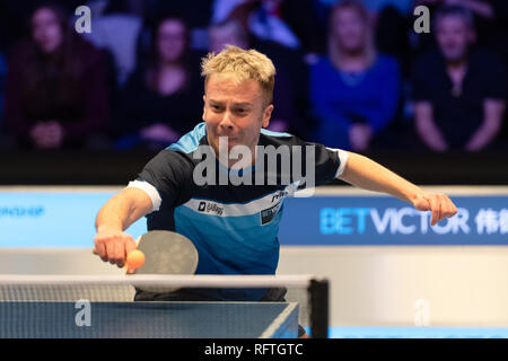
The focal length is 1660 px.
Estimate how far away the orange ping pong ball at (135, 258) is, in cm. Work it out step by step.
Opposite edges: (135, 249), (135, 269)
Physical size ≈ 5.0 cm
Apparent size = 269 − 249 = 20 px
Distance from the camera = focal length × physical size / apparent size = 1660 × 5.0 / 20 = 415.0 cm
